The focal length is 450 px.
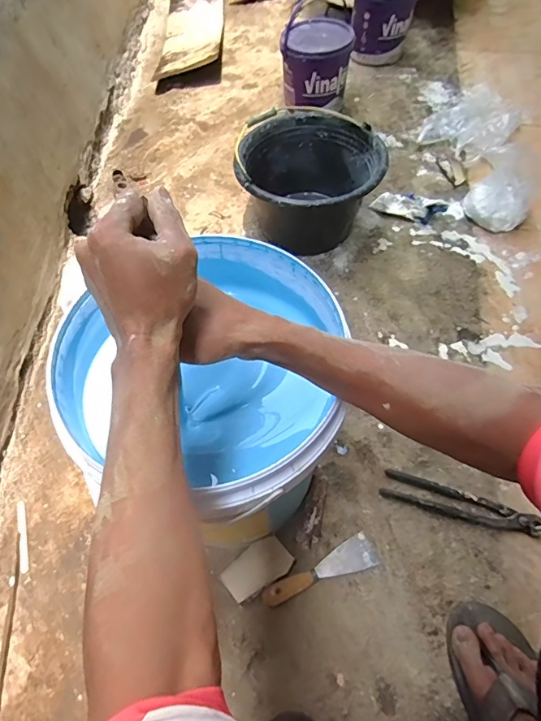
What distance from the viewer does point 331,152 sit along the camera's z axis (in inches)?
39.88

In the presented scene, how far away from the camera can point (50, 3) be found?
0.953m

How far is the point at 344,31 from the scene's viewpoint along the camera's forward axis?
112.8 cm

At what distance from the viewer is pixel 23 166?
835 millimetres

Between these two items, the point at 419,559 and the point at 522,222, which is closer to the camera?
the point at 419,559

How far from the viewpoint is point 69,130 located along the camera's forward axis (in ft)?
3.346

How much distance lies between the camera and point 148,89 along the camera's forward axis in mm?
1386

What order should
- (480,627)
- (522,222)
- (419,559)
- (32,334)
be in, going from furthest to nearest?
(522,222)
(32,334)
(419,559)
(480,627)

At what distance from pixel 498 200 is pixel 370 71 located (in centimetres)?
69.2

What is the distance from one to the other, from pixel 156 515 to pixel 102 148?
120.5 centimetres

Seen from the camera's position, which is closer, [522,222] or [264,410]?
[264,410]

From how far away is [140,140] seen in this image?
49.73 inches

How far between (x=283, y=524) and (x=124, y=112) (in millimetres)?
1274

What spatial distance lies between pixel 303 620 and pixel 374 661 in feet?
0.330

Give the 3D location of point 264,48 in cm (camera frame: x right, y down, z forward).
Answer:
(-2.5, -104.7, 147.7)

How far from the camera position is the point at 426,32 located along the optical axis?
152.4cm

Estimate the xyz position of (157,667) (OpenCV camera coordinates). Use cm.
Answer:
(-6.5, 17.3, 25.9)

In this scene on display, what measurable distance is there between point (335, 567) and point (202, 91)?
1.340m

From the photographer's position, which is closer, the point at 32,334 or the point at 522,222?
the point at 32,334

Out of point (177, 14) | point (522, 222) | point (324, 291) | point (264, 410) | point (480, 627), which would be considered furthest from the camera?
point (177, 14)

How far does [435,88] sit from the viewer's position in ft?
4.412

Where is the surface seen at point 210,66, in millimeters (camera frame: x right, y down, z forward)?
(-201, -971, 1447)

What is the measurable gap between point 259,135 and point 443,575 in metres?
0.875
